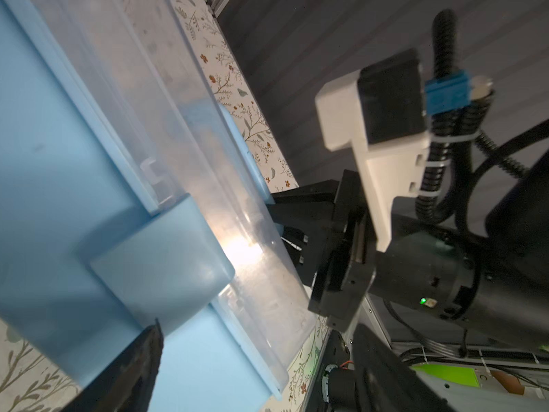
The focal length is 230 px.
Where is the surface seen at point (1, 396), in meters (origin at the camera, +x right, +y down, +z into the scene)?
(-0.203, 0.132, 0.155)

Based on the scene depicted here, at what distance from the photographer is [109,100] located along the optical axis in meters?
0.090

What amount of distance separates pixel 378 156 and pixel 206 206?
0.301ft

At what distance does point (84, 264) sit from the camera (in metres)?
0.090

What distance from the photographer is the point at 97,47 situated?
89mm

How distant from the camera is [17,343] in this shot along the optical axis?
167mm

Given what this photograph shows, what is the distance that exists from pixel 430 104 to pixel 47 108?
0.528 feet

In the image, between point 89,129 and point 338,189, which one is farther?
point 338,189

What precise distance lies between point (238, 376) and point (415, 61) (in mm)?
175

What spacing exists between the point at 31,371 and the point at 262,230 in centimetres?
21.6

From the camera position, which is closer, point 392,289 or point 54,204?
point 54,204

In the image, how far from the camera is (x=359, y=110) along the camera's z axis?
115 millimetres

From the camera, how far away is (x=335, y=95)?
116 mm

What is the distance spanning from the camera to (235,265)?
5.26 inches

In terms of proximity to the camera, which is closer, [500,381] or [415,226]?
[415,226]

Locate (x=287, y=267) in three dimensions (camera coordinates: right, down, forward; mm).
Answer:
(9, 41, 169)

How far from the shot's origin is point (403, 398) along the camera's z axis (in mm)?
66

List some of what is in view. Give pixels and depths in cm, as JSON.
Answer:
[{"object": "blue latch", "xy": [161, 271], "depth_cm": 9.8}]
